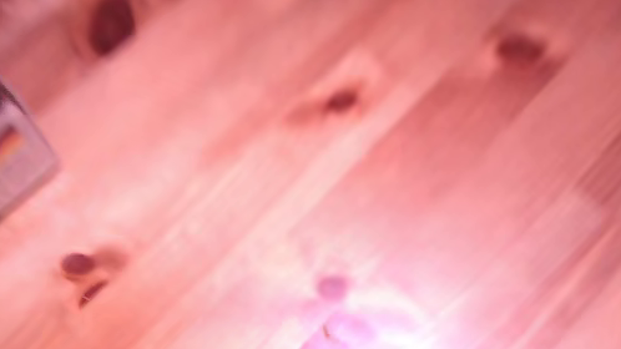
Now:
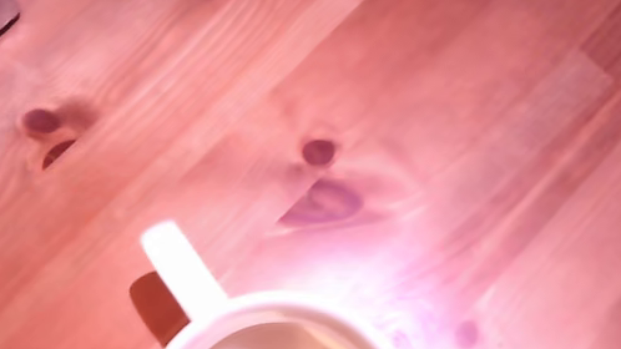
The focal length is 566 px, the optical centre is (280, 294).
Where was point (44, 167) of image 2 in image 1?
[79, 307]
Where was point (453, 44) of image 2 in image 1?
[454, 185]
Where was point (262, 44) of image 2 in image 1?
[279, 188]
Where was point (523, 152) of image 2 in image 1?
[523, 286]
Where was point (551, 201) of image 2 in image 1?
[552, 333]
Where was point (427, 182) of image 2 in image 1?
[434, 316]
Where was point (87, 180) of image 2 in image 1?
[119, 318]
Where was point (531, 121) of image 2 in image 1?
[530, 256]
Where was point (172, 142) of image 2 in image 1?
[197, 281]
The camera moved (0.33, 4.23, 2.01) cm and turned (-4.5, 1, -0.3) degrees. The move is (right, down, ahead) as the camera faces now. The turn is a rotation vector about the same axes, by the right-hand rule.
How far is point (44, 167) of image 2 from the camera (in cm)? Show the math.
In image 1: (79, 307)
Lens distortion: small
With the camera's turn undone = (79, 307) rotated by (4.5, -1, 0.3) degrees = (68, 261)
Disparity in y = 261 - 167 = 94 px
Pixels from centre = 261 - 294 = -33 px
Depth = (focal length * move down - pixels from centre * move ahead) / disparity = (566 * 4.23 - (-33) * 2.01) / 94 = (2394.18 - (-66.33)) / 94 = 2460.51 / 94 = 26.2 cm
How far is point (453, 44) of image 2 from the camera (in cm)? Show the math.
In image 1: (454, 185)
Lens distortion: small
With the camera's turn undone = (454, 185) rotated by (4.5, -1, 0.3) degrees = (447, 140)
Disparity in y = 140 - 44 = 96 px
Pixels from centre = 140 - 294 = -154 px
Depth = (focal length * move down - pixels from centre * move ahead) / disparity = (566 * 4.23 - (-154) * 2.01) / 96 = (2394.18 - (-309.54)) / 96 = 2703.72 / 96 = 28.2 cm
